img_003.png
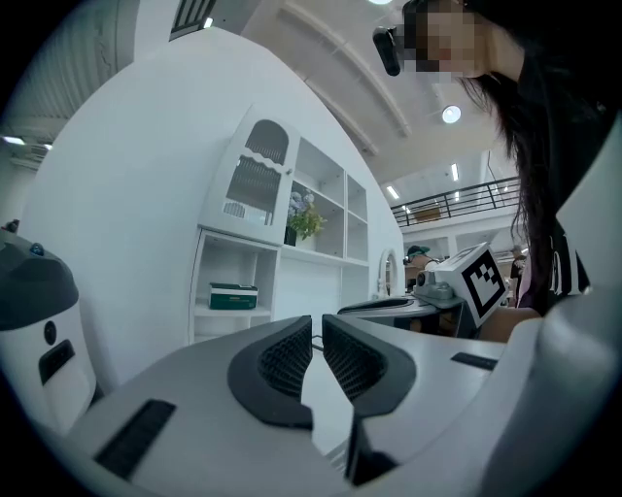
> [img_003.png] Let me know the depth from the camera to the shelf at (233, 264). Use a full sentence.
Along the camera's viewing axis, the shelf at (233, 264) is 65.5 centimeters out.
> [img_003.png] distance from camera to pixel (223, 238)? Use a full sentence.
Judging by eye, pixel (223, 238) is 43.5 centimeters from the camera.
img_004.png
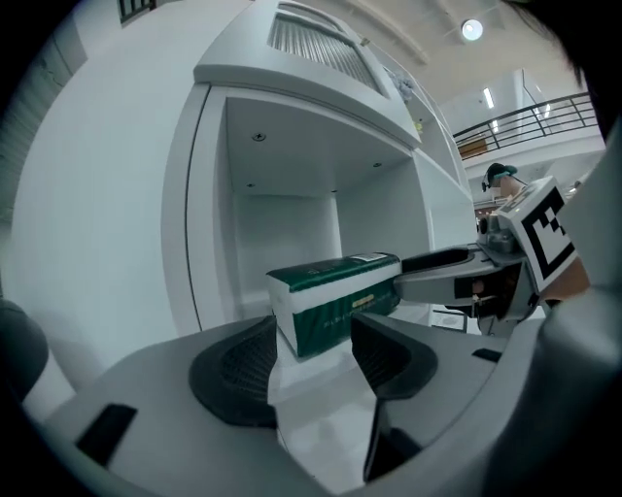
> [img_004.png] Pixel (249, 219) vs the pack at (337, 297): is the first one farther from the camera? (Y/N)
Y
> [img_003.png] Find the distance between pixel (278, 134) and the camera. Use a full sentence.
The camera sees pixel (278, 134) at a depth of 59.9 centimeters.
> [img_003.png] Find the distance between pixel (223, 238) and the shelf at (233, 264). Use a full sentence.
Measured in 3D, the distance from pixel (223, 238) to the shelf at (233, 264) is 26.3 centimeters.
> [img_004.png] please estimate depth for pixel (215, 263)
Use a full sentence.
The scene depth at pixel (215, 263) is 8.0 centimeters.
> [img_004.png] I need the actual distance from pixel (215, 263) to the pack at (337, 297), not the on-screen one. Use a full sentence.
As the crow flies, pixel (215, 263) to the pack at (337, 297) is 9.8 centimeters.
